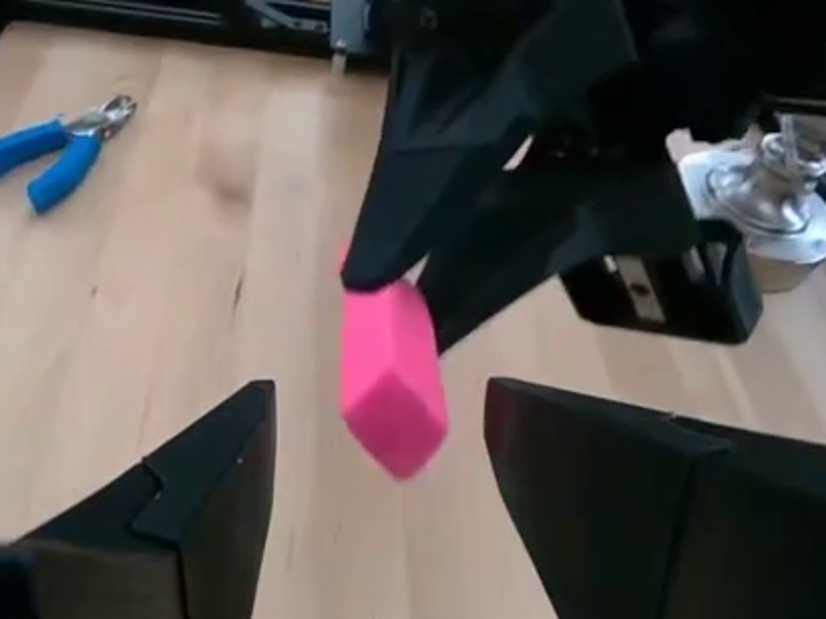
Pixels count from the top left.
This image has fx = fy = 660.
- Give the distance from the end effector fingertips to the pink eraser block @ column 390, row 384.
- 0.5 centimeters
